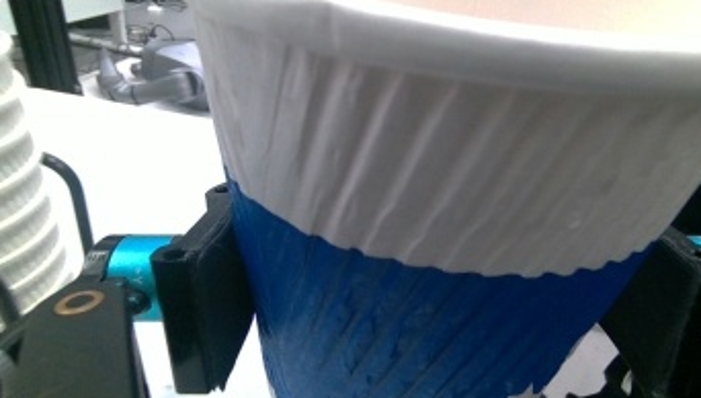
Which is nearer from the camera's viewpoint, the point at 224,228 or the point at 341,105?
the point at 341,105

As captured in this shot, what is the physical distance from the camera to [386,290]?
6.2cm

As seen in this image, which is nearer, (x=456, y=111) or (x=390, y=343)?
(x=456, y=111)

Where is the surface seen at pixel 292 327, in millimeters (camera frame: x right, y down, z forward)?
(-10, 22, 76)

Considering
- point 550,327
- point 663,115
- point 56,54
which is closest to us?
point 663,115

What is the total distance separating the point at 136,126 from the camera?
54.1 centimetres

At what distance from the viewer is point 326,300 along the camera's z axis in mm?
67

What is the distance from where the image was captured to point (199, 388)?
3.08 inches

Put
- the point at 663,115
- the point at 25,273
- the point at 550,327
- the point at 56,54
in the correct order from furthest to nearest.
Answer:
the point at 56,54 > the point at 25,273 > the point at 550,327 > the point at 663,115

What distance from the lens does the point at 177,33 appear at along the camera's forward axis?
2.723 m

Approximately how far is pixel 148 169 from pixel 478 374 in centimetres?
45.3

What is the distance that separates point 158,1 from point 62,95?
130.50 inches

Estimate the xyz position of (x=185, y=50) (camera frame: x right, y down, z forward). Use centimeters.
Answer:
(-71.3, -64.5, 195.8)

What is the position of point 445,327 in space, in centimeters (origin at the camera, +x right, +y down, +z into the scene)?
(1.4, 1.9, 6.4)

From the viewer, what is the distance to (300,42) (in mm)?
46

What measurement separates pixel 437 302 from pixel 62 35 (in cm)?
138.8

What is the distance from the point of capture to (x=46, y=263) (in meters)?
0.197

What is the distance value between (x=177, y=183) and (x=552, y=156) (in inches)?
17.24

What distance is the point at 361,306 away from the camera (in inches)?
2.55

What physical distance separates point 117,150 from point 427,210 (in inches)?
19.80

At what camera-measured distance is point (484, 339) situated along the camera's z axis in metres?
0.065

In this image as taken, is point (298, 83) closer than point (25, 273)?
Yes

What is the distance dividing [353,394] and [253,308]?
25mm
